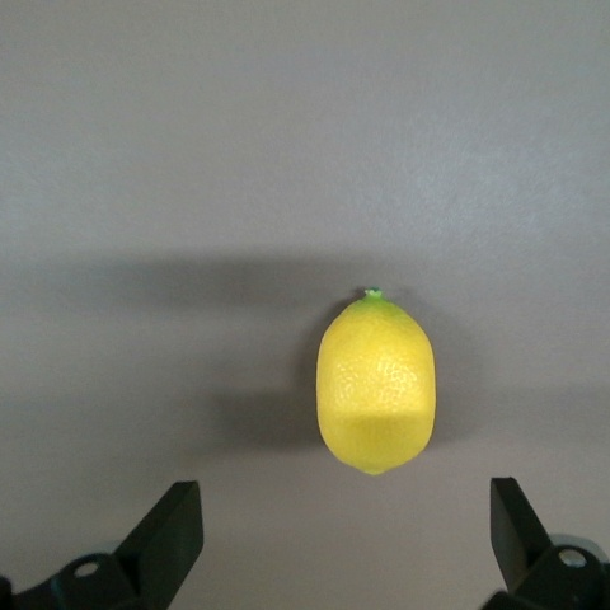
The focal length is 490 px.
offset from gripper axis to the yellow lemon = Right 0.9 centimeters; up 2.8 centimeters
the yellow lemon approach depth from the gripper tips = 6.2 centimeters
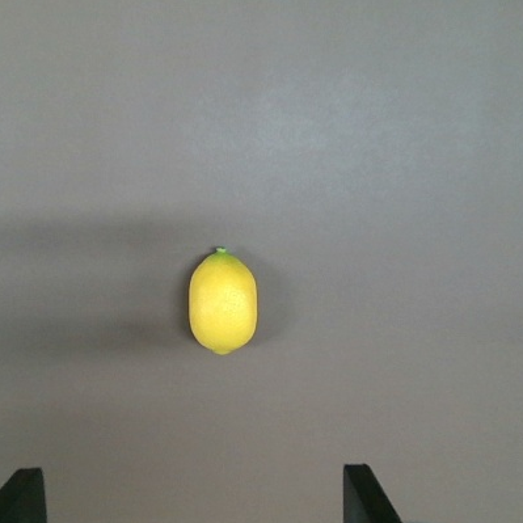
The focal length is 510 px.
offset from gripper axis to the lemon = Right 0.9 centimeters; up 2.9 centimeters
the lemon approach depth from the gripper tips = 26.2 centimeters
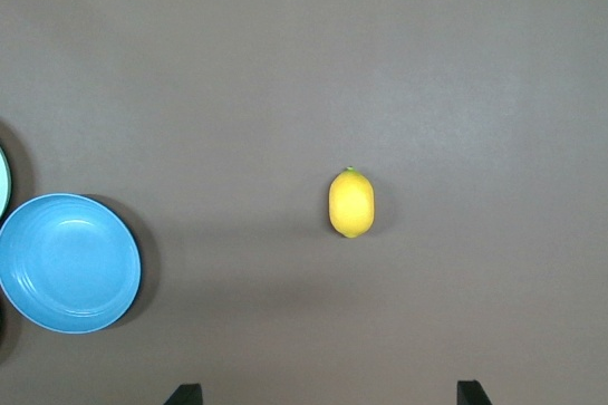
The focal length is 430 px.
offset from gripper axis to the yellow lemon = Right 0.3 centimeters; up 6.7 centimeters
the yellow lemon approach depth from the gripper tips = 39.3 centimeters
